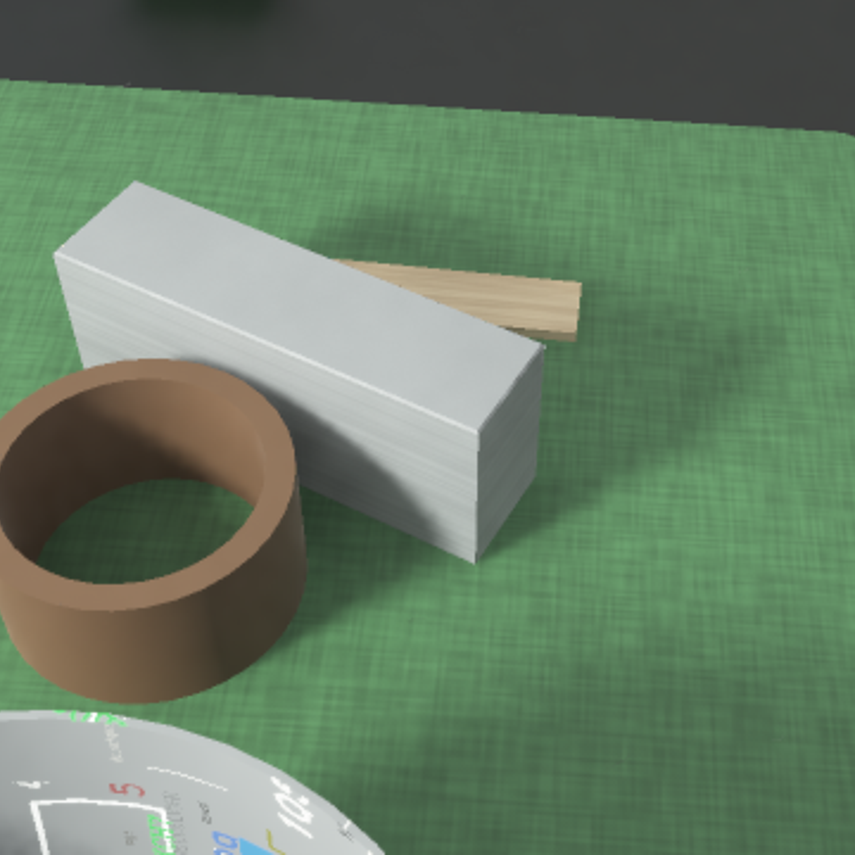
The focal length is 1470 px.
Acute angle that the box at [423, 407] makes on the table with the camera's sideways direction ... 30 degrees
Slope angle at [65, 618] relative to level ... 89 degrees
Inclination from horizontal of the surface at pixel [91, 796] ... 86 degrees
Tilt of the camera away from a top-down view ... 41 degrees
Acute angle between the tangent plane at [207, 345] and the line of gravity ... 0 degrees
